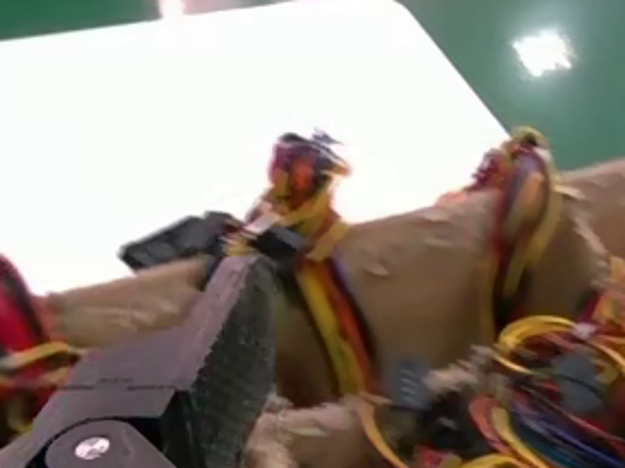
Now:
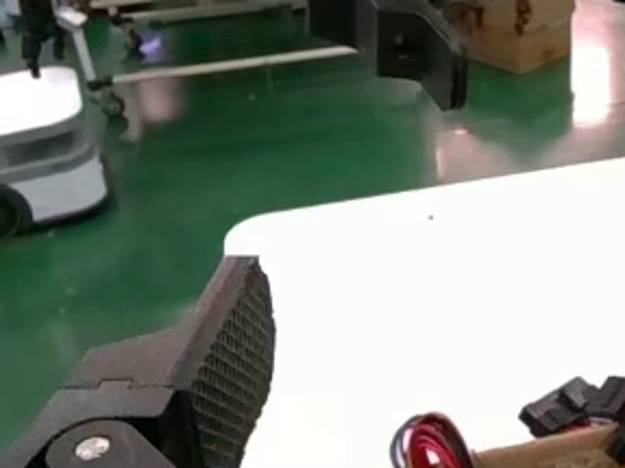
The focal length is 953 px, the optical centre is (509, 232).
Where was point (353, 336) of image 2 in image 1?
[16, 186]
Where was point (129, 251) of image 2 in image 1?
out of view
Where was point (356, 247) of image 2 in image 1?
[24, 91]
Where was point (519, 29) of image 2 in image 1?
out of view
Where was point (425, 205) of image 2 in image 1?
[107, 47]
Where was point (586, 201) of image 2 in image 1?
[285, 44]
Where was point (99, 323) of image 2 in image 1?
out of view
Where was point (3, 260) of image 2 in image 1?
out of view
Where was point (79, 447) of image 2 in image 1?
on the gripper
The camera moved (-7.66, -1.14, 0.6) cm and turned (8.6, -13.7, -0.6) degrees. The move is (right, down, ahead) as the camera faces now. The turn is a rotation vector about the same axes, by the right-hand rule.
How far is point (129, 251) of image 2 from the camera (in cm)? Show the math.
In image 1: out of view, so can't triangulate
Depth ~ 192.1 cm
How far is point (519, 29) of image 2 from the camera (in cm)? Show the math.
In image 1: out of view, so can't triangulate
Depth ~ 282.2 cm
